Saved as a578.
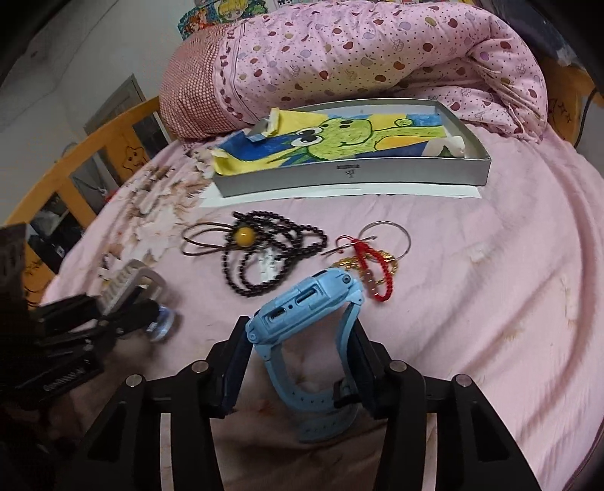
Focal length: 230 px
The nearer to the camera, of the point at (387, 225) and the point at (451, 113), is the point at (387, 225).
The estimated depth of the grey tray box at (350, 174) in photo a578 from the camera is 23.2 cm.
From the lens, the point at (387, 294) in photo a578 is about 15.1 cm away.
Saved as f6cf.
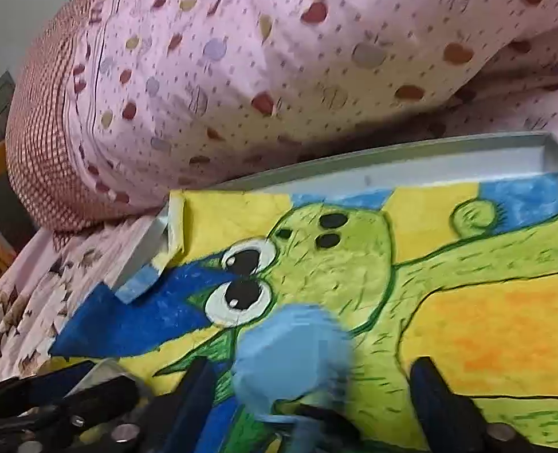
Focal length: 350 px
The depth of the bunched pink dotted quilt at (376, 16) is 17.4 cm.
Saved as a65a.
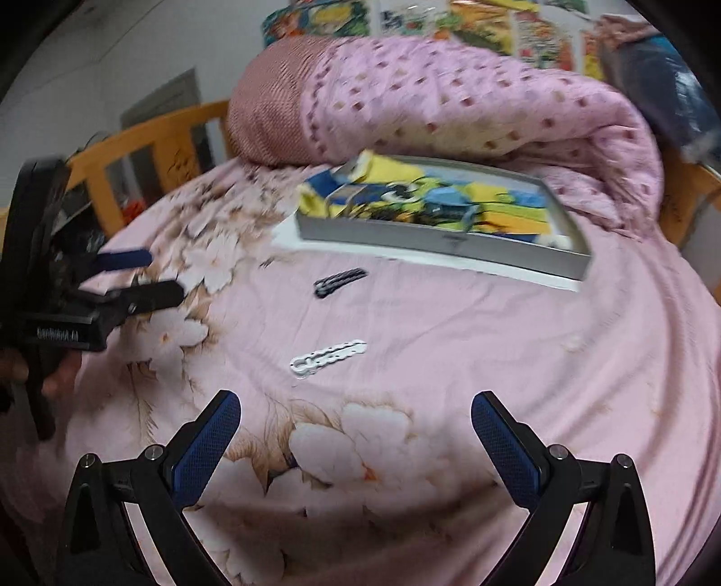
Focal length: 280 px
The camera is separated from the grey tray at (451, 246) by 26.8 cm.
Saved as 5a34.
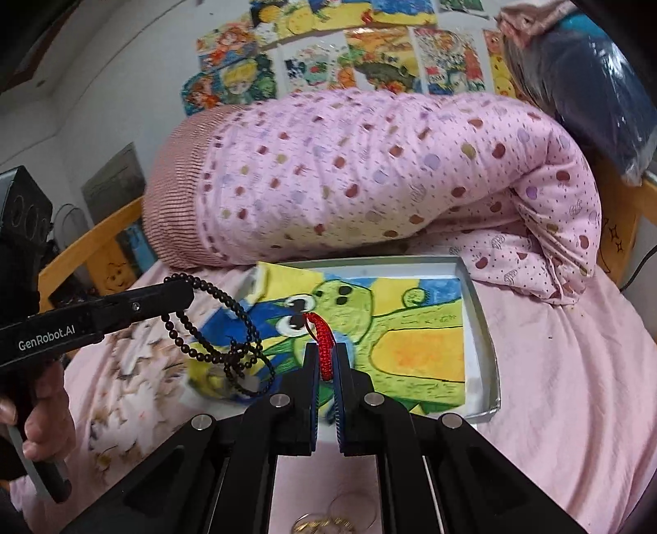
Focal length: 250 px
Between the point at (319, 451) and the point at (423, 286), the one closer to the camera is the point at (319, 451).
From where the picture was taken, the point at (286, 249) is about 43.2 cm away.
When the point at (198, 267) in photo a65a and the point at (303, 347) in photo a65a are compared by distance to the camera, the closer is the point at (303, 347) in photo a65a.
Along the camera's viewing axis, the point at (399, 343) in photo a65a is 20.4 cm out.
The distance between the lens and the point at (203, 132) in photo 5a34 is 45.4 cm.
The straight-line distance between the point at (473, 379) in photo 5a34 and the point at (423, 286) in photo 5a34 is 16.1 cm.
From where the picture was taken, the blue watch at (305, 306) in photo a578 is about 9.5 cm away.
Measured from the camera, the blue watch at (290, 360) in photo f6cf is 14.3 cm away.
